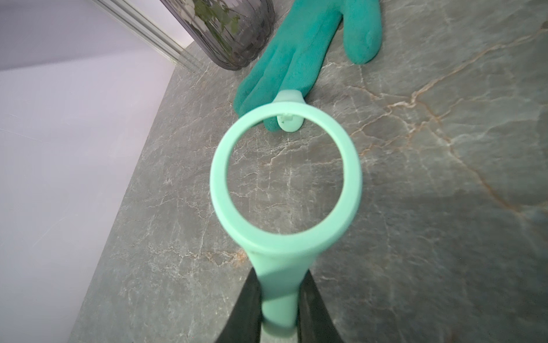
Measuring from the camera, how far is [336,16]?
160mm

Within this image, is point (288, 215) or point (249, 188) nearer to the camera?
point (288, 215)

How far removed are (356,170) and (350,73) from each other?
10.8cm

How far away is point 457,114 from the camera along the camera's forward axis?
0.095 metres

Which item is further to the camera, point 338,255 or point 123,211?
point 123,211

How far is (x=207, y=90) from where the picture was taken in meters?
0.313

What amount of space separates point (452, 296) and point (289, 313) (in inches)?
2.62

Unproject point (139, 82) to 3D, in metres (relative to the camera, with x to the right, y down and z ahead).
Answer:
(-0.335, -0.208, 0.491)

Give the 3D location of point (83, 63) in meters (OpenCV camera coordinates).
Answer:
(-0.409, -0.216, 0.421)

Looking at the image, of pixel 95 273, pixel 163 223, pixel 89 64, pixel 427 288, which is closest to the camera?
pixel 427 288

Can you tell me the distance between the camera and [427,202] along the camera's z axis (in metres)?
0.093

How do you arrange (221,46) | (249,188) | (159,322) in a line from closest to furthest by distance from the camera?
(249,188) < (159,322) < (221,46)

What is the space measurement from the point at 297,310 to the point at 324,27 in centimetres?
18.9

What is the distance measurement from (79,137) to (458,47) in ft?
1.975

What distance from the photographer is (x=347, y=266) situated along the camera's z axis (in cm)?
10.8

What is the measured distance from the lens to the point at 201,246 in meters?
0.198

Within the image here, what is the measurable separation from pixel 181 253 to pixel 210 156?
0.348 ft

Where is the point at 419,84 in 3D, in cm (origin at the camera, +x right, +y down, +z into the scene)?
(8.4, -4.7, 11.1)

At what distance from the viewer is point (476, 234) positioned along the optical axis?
0.080 m

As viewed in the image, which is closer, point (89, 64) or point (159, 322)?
point (159, 322)

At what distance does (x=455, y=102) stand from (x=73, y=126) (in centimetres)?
60.3

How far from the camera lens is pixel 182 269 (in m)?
0.207

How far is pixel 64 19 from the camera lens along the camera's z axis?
403mm
